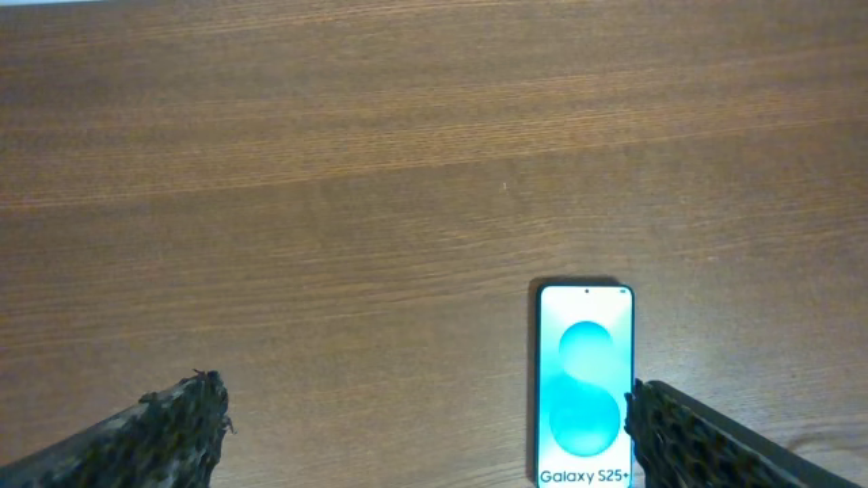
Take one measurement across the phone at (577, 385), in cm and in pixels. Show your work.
Physical span ≈ 7.4 cm
Edges: (538, 385), (631, 386)
Span in pixels = √((631 − 538)² + (386 − 385)²) = 93 px
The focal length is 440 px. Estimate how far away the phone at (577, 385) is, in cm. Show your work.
Distance from the camera = focal length × physical span / span in pixels = 440 × 7.4 / 93 = 35.0 cm
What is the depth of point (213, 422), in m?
0.093
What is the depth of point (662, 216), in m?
0.358
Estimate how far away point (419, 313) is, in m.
0.337
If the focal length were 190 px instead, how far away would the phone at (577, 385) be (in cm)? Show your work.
Distance from the camera = focal length × physical span / span in pixels = 190 × 7.4 / 93 = 15.1 cm
